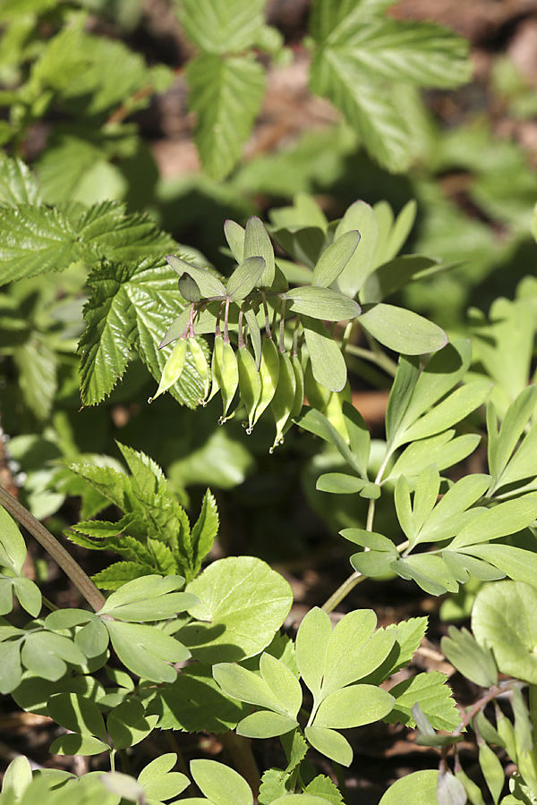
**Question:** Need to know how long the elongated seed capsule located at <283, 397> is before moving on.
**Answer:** I make the elongated seed capsule located at <283, 397> about 1.9 cm.

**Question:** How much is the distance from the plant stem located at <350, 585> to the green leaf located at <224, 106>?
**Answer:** It comes to 15.5 cm.

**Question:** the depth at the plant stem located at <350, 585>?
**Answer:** About 18.9 cm.

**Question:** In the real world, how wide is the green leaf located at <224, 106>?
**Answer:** It measures about 2.0 cm.

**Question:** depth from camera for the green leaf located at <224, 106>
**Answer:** Depth: 27.9 cm.

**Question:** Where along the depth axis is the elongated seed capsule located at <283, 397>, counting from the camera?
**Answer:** 18.2 cm, roughly.

